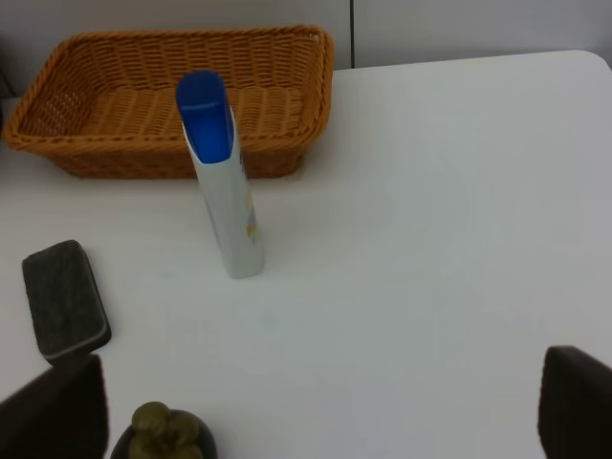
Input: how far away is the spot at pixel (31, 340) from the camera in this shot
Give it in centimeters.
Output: 44.2 centimeters.
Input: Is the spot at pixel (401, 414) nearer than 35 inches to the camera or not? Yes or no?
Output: Yes.
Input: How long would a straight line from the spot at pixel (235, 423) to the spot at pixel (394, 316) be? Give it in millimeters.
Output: 137 millimeters.
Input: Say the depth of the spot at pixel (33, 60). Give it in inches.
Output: 27.8 inches.
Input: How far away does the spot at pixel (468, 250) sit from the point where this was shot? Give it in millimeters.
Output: 473 millimeters.
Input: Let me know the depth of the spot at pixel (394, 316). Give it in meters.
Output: 0.435 meters.
